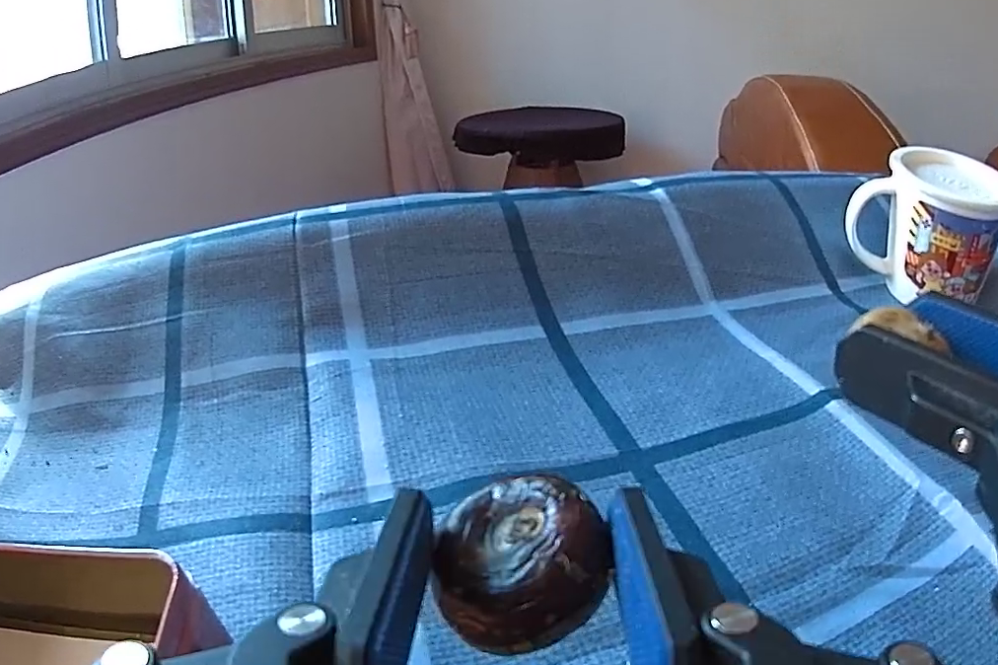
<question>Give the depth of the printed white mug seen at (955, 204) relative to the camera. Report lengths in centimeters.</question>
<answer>That's 29.5 cm.</answer>
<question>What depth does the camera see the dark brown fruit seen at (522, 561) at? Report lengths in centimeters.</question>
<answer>The depth is 11.1 cm.</answer>
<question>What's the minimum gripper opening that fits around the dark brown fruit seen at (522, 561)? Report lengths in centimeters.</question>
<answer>About 3.7 cm, judging by the image.</answer>
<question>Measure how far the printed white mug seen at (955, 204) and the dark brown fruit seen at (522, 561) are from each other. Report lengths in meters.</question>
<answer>approx 0.353 m</answer>
